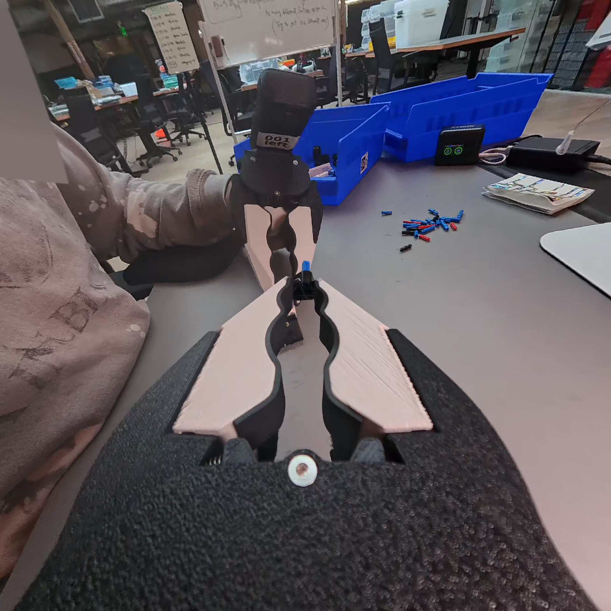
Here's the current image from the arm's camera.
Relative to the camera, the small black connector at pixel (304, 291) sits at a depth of 5.7 inches.
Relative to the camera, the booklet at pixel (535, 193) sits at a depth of 13.8 inches.
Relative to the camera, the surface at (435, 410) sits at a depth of 2.7 inches.
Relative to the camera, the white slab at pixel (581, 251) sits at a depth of 10.9 inches.
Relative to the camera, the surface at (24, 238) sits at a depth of 8.0 inches.
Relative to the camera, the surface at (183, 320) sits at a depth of 11.9 inches.
